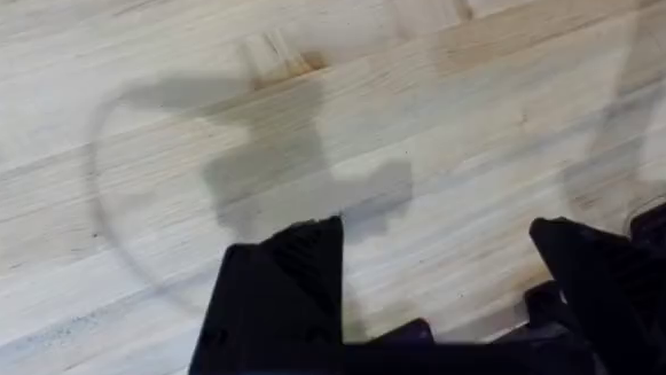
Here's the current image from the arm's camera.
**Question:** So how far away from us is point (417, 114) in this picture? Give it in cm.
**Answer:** Estimated at 43.2 centimeters.

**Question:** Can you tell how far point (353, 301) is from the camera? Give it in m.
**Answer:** It's 0.445 meters away.

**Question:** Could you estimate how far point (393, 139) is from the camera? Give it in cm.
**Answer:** I'd estimate 43.0 centimeters.

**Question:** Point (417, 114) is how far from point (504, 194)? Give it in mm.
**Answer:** Roughly 142 millimeters in a straight line.

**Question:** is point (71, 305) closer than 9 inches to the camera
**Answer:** No

